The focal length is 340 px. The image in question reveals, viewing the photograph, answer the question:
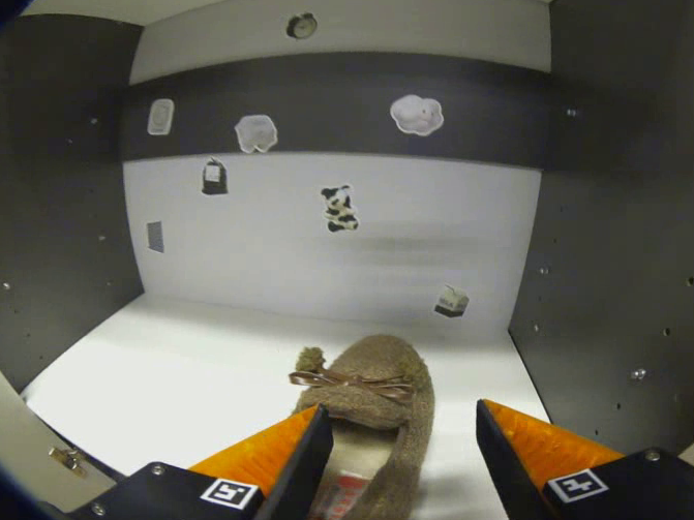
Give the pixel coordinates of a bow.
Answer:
(357,384)

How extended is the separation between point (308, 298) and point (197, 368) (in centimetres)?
15.7

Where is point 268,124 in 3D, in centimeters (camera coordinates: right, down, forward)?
(-8.2, -15.0, 29.6)

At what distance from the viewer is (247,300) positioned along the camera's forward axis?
0.40 meters

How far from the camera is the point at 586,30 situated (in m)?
0.14

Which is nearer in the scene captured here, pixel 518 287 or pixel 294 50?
pixel 294 50

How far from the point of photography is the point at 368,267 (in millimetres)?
348

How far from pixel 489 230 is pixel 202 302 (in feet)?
1.21

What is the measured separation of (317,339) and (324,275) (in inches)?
3.15

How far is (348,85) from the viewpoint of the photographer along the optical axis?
0.27 m

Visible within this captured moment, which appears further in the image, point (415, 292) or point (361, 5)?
point (415, 292)

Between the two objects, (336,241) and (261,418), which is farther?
(336,241)

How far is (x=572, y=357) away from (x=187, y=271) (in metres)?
0.42

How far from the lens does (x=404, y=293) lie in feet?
1.17

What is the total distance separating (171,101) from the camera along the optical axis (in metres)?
0.29

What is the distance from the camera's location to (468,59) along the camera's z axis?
235mm

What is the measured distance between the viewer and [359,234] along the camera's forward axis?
333 mm

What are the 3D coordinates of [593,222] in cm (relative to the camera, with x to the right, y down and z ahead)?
(16.4, -2.8, 17.5)
